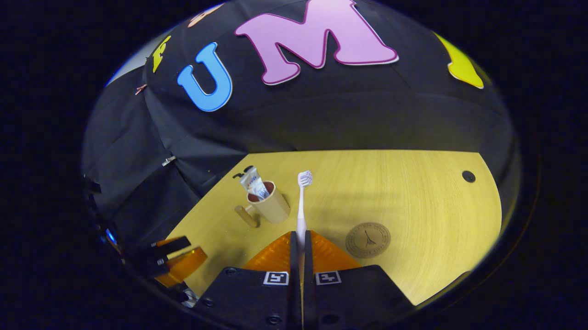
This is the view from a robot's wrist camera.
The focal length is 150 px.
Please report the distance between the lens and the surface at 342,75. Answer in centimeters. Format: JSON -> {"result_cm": 29.0}
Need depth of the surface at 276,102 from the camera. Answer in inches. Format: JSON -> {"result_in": 16.9}
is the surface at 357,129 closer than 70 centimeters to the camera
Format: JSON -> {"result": true}
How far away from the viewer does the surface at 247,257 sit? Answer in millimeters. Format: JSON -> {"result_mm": 290}
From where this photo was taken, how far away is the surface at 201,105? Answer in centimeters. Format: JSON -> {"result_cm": 49.4}
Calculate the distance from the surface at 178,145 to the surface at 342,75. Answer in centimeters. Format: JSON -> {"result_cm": 95.9}
